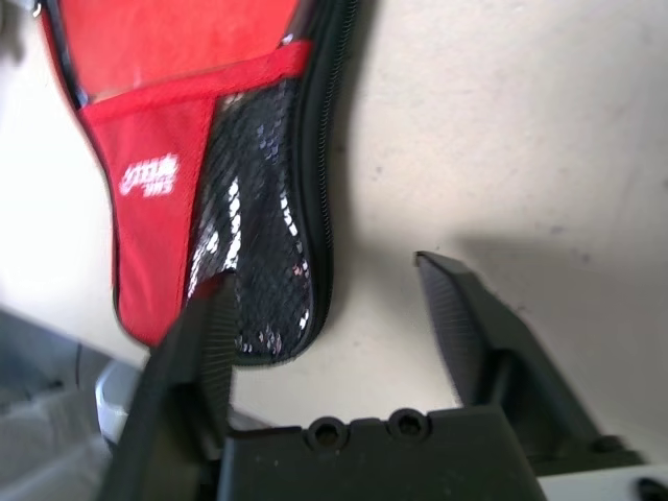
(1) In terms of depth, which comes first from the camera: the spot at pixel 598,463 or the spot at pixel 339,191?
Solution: spot at pixel 598,463
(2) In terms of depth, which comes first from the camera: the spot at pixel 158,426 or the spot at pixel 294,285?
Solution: spot at pixel 158,426
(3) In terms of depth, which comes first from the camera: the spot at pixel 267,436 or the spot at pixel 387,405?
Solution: spot at pixel 267,436
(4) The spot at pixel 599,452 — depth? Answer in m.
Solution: 0.066
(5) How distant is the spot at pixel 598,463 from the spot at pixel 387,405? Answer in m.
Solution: 0.140
